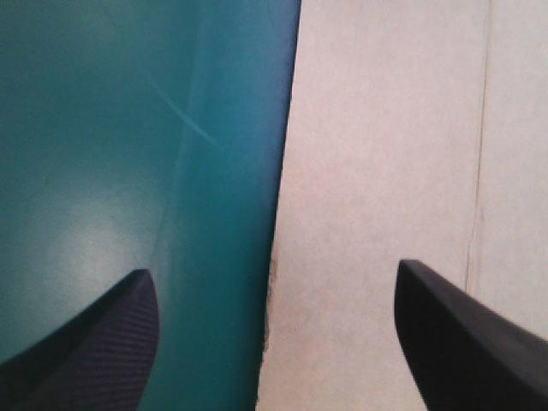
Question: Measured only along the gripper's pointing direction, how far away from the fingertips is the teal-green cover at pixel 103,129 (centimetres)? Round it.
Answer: 11 centimetres.

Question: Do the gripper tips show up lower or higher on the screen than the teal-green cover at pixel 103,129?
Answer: Lower.

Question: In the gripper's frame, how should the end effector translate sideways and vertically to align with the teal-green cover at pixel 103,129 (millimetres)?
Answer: 86 millimetres to the left; 21 millimetres up.

